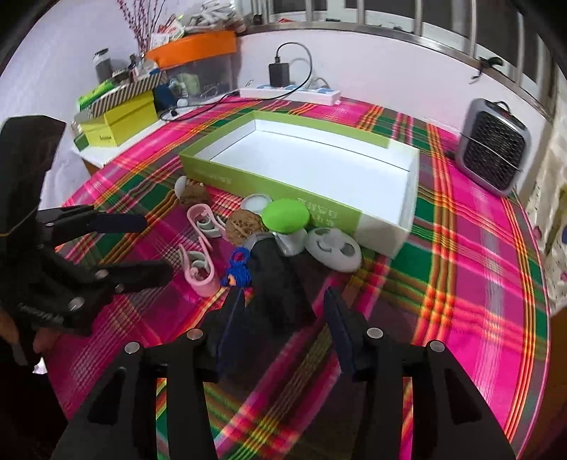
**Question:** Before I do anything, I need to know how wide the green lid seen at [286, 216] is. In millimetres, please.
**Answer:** around 34 millimetres

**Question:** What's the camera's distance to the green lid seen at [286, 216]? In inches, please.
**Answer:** around 6.0 inches

